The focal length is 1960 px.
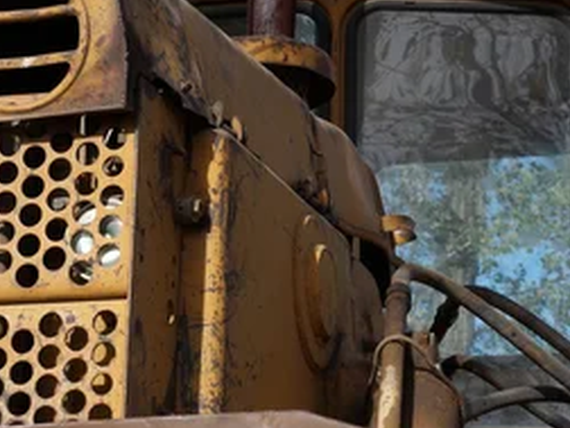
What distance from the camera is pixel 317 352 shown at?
8.94 ft

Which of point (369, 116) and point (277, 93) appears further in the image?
point (369, 116)

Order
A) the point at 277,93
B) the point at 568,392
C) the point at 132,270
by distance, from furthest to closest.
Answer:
the point at 568,392 → the point at 277,93 → the point at 132,270

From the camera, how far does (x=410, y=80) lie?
13.2 ft

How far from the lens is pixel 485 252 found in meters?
3.96

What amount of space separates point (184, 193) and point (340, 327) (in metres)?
0.53

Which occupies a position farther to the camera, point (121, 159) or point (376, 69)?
point (376, 69)

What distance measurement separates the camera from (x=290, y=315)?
2.63m

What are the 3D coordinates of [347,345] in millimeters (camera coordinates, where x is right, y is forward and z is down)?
(91, 2886, 193)

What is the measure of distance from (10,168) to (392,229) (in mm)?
1145

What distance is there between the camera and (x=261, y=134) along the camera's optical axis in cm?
268

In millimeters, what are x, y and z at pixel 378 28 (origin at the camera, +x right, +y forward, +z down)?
(192, 4015, -380)

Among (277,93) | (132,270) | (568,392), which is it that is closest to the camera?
(132,270)

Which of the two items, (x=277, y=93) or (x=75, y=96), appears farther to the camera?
(x=277, y=93)

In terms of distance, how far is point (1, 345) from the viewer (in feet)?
7.35

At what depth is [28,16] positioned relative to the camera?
2.29 m

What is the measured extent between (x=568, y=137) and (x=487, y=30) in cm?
27

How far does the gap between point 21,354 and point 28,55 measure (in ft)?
1.22

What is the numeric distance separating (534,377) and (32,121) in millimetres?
1781

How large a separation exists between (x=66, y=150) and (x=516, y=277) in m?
1.80

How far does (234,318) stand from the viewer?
2.41 m

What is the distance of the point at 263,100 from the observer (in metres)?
2.73

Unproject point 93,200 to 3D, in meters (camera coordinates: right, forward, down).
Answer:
(-0.22, 2.26, -0.02)
